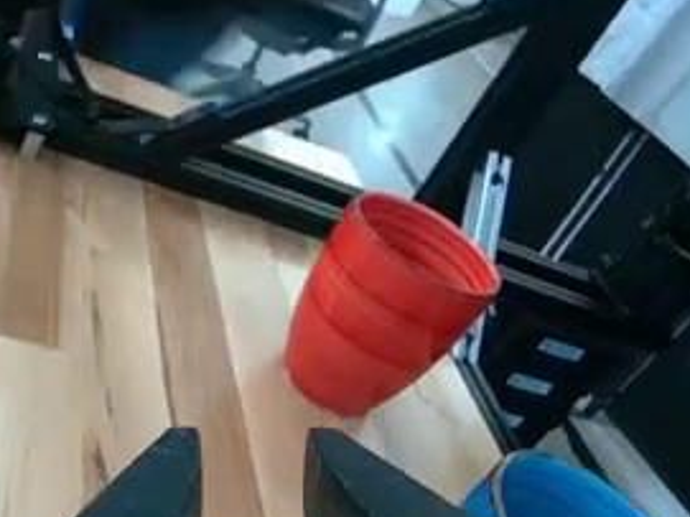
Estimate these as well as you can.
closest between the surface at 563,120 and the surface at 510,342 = surface at 510,342
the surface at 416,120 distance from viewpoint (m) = 4.08
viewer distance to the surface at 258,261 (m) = 0.57
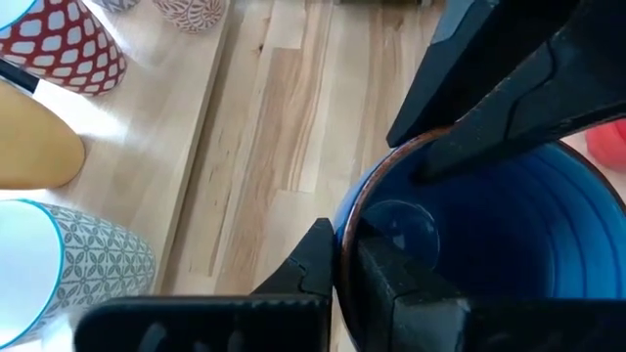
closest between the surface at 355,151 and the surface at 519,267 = surface at 519,267
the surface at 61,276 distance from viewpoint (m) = 0.17
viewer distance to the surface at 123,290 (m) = 0.23
